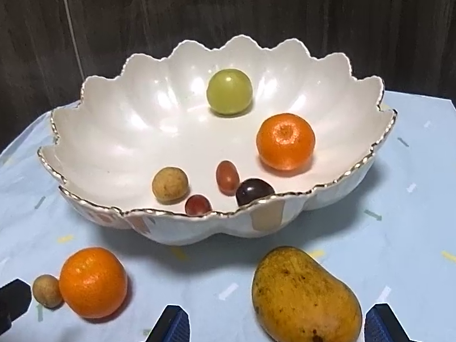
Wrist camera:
Prompt: Suppose the picture is shown in a mirror. Does the white scalloped bowl at (150, 118) then appear on the right?
1) yes
2) no
Response: 1) yes

Prompt: Does hugging the left side of the frame give less or more clearance from the mango at (307, 310) than hugging the right side?
1) less
2) more
Response: 2) more

Prompt: If the green fruit at (228, 93) tows the mango at (307, 310) behind it, which way is the pair heading in the image, left or right?
1) right
2) left
Response: 2) left

